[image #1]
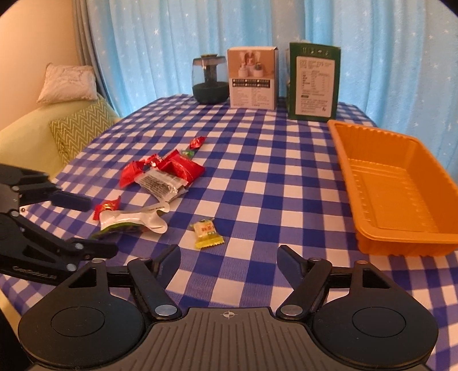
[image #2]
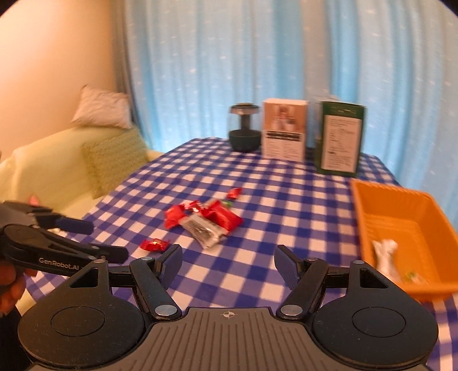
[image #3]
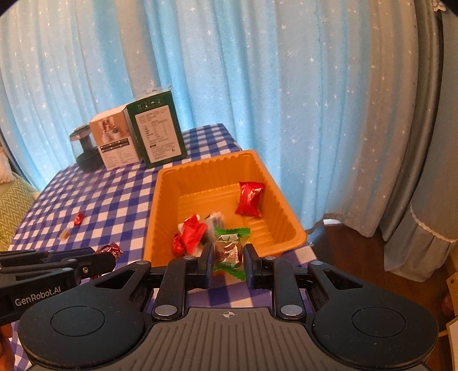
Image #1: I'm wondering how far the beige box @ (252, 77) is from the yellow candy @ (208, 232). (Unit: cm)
47.8
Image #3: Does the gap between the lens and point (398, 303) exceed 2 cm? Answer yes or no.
Yes
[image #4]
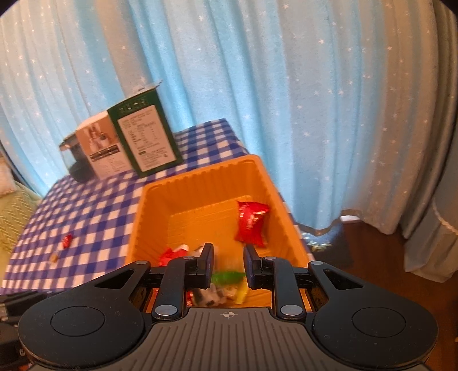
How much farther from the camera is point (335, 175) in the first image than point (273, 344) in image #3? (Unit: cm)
27.4
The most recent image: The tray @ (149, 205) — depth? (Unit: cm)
34.2
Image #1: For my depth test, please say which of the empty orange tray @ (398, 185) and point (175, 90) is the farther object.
point (175, 90)
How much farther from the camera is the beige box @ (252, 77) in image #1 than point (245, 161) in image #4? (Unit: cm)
16.8
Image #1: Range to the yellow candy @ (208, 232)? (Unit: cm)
23.7
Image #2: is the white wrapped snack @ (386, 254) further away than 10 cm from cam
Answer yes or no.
Yes
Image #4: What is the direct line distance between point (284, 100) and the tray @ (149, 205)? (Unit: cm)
59.7
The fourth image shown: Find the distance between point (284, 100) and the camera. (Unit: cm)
68.7
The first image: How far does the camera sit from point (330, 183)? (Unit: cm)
30.3
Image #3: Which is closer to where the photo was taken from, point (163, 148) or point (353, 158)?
point (163, 148)
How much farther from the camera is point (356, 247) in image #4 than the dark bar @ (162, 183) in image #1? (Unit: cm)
70.8
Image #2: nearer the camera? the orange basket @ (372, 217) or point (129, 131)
orange basket @ (372, 217)
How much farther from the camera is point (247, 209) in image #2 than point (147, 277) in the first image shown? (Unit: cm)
35.8
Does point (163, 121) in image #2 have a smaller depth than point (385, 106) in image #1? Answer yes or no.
No
